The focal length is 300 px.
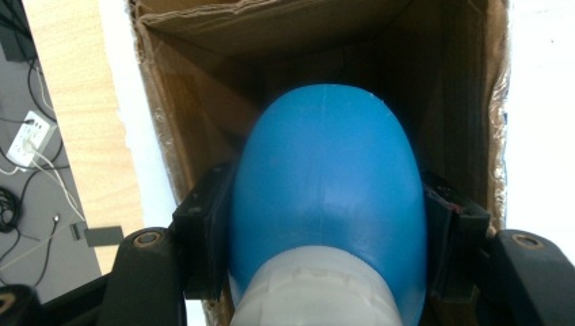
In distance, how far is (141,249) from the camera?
63 millimetres

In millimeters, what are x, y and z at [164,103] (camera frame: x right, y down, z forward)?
(-37, -18, 89)

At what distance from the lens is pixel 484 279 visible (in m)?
0.068

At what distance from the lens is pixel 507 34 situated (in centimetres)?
7.5

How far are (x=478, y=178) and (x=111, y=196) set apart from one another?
0.333m

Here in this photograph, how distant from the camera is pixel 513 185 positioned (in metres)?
0.237

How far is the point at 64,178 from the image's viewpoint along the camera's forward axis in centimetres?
107.0

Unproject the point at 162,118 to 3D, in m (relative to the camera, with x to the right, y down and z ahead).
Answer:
(-0.038, -0.014, 0.090)

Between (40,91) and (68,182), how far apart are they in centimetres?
32.8

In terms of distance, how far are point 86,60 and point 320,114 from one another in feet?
0.971

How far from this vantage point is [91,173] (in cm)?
30.6

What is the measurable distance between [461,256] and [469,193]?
17 millimetres

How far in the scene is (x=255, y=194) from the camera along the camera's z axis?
0.259 ft

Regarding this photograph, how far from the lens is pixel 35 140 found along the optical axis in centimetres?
104.8

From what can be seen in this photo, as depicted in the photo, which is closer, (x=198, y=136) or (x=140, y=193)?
(x=198, y=136)

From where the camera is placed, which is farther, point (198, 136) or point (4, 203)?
point (4, 203)

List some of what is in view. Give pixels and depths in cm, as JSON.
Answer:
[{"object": "open cardboard box", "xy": [205, 82], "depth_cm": 12.3}]

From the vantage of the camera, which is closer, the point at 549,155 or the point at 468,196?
the point at 468,196
